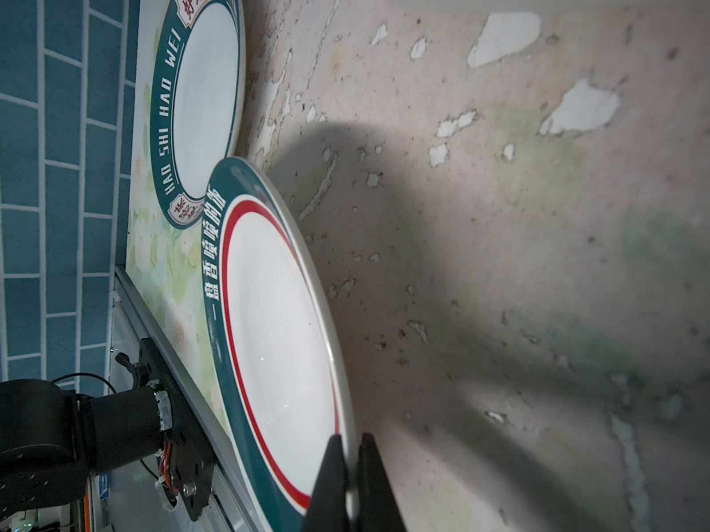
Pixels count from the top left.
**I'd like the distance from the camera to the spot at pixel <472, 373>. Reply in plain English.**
The spot at pixel <472, 373> sits about 10.4 cm away.

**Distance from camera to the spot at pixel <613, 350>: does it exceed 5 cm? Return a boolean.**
true

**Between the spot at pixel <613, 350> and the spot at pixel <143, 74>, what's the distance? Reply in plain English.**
I'd say 51.1 cm.

